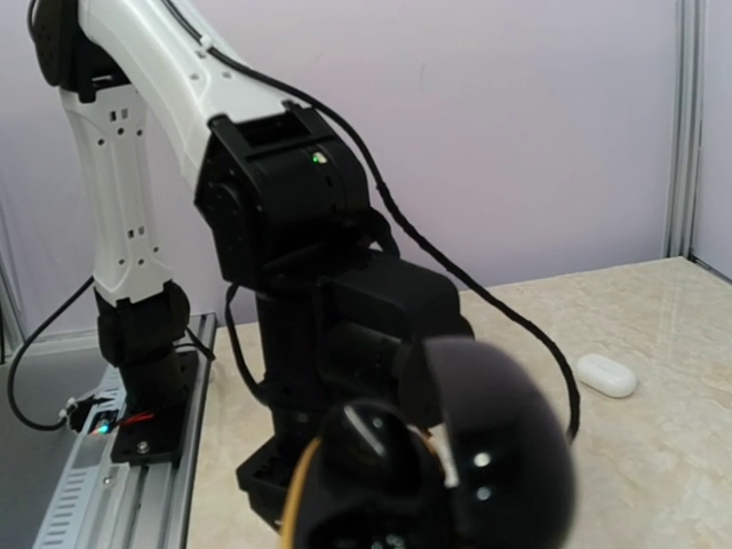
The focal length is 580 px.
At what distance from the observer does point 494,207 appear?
0.827 meters

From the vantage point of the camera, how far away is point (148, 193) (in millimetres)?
491

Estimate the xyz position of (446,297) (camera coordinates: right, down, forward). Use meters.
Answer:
(0.038, 0.010, 0.257)

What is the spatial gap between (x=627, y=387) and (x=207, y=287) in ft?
1.824

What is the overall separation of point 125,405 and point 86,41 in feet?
1.289

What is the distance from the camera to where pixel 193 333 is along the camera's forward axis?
2.526ft

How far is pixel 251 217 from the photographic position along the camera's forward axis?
0.270m

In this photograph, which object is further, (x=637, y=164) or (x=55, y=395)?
(x=637, y=164)

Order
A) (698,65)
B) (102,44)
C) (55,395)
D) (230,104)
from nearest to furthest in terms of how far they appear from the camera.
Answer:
(230,104)
(102,44)
(55,395)
(698,65)

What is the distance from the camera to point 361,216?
31.1 cm

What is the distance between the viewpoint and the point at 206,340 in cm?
74.6

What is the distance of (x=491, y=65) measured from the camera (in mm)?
748

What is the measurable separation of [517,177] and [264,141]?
1.969ft

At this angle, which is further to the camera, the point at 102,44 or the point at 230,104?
the point at 102,44

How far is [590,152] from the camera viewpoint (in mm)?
819

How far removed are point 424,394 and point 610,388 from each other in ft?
1.188

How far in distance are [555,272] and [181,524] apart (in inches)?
26.10

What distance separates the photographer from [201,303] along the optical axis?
81.5 cm

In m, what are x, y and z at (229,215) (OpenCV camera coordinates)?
(-0.063, -0.028, 0.276)

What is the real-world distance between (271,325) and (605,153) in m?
0.695

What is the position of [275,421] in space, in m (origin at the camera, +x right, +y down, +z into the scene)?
(-0.050, 0.087, 0.337)

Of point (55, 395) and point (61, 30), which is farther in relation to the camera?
point (55, 395)

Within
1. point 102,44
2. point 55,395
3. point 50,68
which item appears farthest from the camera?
point 55,395
